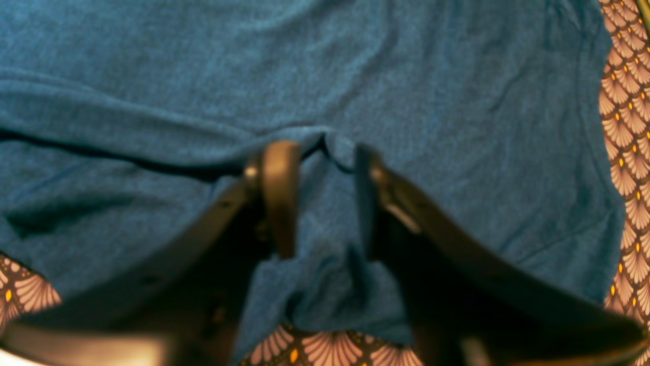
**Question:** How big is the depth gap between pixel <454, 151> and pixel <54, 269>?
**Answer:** 0.051 m.

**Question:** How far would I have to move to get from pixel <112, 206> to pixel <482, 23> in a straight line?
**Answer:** 0.275 m.

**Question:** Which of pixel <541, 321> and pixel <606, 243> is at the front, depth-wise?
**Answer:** Pixel <541, 321>.

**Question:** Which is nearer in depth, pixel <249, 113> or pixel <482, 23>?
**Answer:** Pixel <249, 113>.

